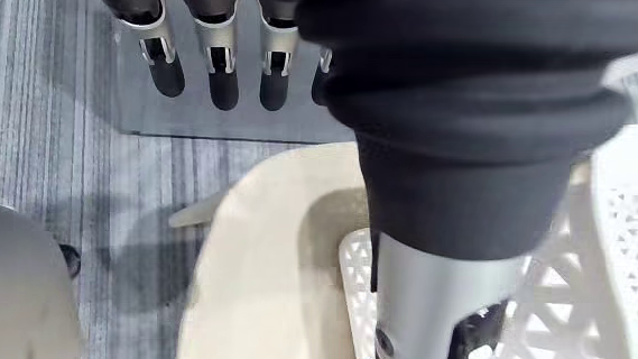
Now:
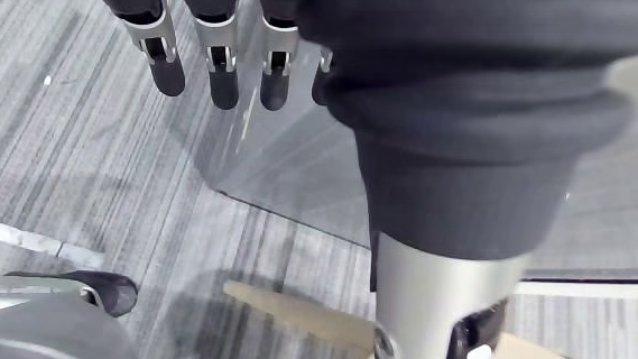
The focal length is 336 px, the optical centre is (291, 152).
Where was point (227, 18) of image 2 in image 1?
on the gripper
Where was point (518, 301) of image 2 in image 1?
hidden
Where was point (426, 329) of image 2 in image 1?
on the gripper
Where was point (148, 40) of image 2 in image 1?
on the gripper
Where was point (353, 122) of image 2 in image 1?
on the gripper
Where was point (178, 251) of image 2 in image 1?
[109, 204]
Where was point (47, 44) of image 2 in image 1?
out of view
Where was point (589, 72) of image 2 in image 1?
on the gripper
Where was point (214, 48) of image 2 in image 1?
on the gripper
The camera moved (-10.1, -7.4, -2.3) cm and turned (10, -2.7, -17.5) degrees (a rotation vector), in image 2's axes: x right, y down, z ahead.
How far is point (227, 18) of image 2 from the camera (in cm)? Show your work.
In image 1: it moves with the camera, so can't triangulate
Estimated depth ≈ 13.2 cm
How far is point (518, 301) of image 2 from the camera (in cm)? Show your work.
In image 1: hidden, so can't triangulate
Estimated depth ≈ 78.4 cm
